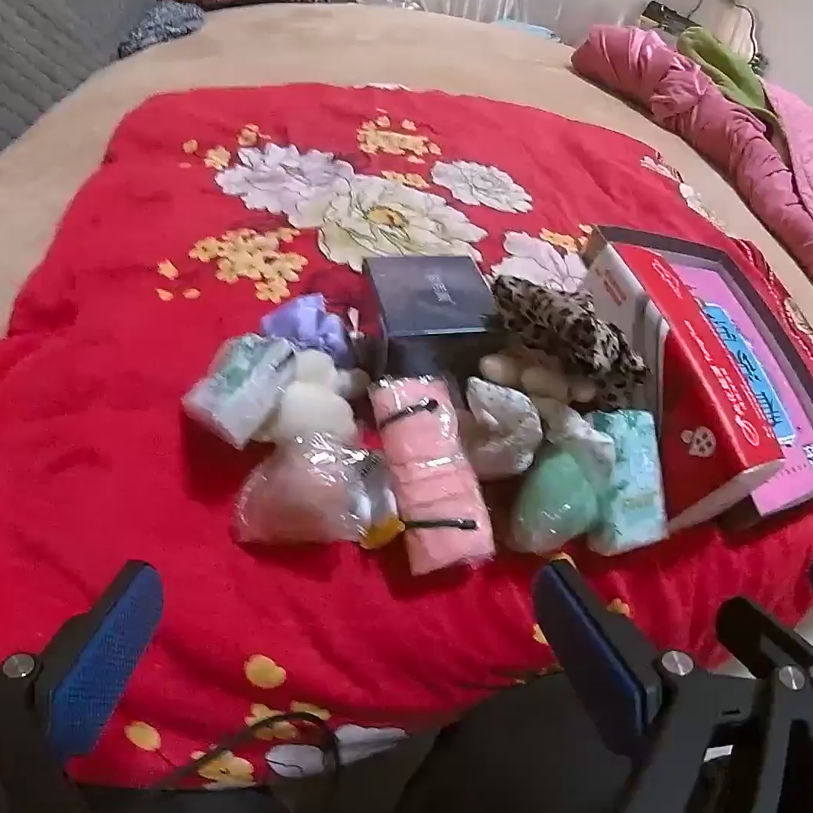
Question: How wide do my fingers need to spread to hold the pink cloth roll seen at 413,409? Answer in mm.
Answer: Approximately 38 millimetres.

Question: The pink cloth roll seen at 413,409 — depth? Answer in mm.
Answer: Roughly 225 millimetres from the viewpoint.

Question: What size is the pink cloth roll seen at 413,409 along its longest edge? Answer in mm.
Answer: I'd say 93 millimetres.

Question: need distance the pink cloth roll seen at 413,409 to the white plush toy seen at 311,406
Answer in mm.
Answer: Around 58 millimetres.

